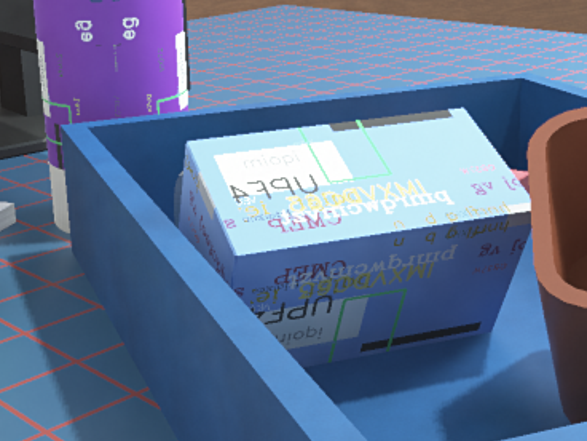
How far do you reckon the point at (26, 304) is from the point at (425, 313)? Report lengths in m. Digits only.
0.208

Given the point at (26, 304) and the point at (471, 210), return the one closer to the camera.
point at (471, 210)

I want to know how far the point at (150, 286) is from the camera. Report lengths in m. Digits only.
0.425

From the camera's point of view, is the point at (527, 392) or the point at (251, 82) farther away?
point at (251, 82)

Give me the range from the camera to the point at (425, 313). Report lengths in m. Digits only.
0.471

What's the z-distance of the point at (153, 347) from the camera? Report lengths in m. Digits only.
0.435

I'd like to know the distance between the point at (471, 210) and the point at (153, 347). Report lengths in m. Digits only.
0.140

